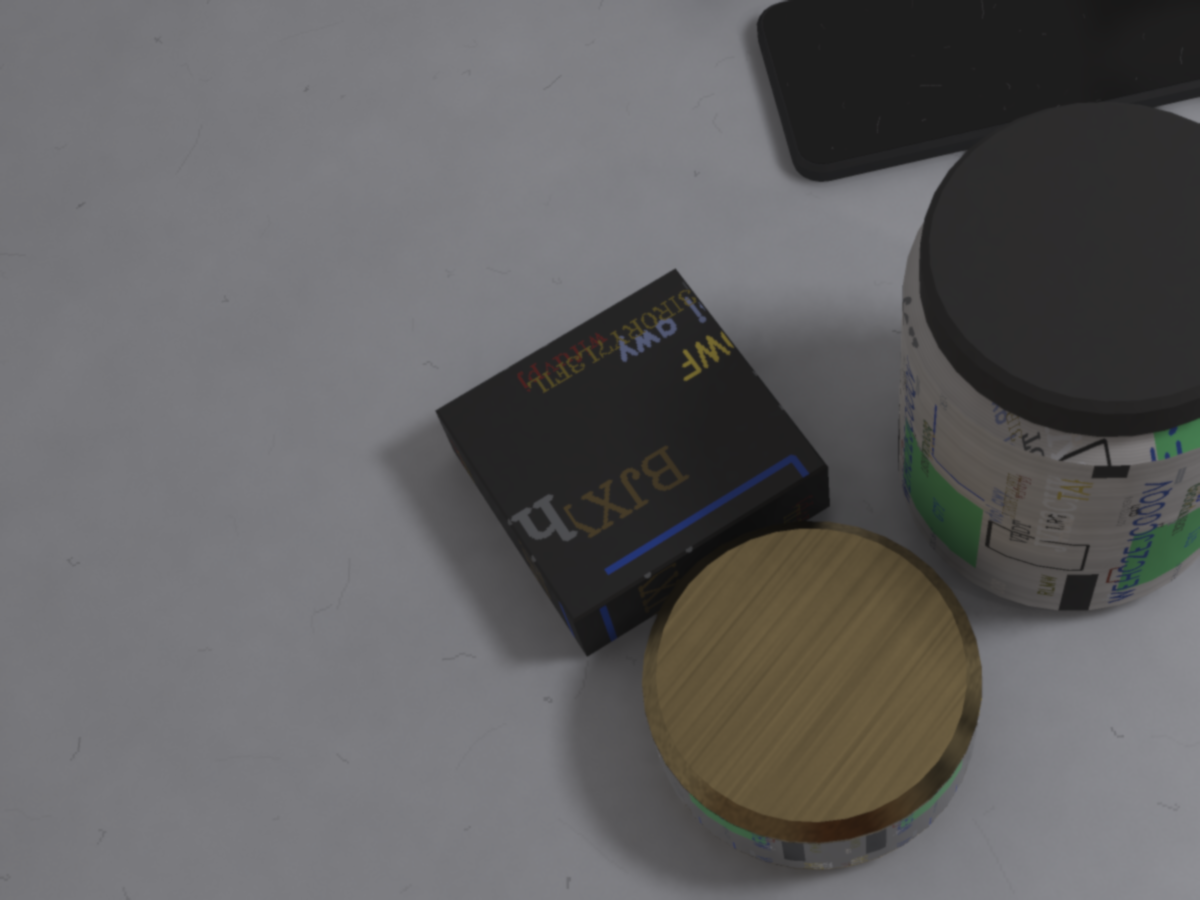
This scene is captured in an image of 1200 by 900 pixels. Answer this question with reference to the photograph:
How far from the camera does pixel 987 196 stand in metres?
0.414

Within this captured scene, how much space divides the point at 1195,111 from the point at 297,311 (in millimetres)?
282

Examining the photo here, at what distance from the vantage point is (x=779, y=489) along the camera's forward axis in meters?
0.483

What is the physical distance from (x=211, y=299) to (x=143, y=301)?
2.2cm

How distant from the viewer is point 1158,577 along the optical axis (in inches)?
18.51

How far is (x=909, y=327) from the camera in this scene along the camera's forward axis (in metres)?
0.424

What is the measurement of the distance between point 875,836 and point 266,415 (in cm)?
22.4

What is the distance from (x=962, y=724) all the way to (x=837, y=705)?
30 mm

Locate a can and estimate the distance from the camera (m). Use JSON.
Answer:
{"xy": [813, 694], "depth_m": 0.449}

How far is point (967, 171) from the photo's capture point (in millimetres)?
417

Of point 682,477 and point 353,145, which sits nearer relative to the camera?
point 682,477

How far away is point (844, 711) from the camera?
17.54 inches

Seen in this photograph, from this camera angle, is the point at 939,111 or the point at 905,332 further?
the point at 939,111

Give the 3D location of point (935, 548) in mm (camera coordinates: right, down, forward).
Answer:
(91, 27, 490)

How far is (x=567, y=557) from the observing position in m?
0.483

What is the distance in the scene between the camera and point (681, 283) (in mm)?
516

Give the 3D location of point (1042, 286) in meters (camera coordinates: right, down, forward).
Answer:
(0.098, -0.036, 0.401)

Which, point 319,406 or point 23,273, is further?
point 23,273
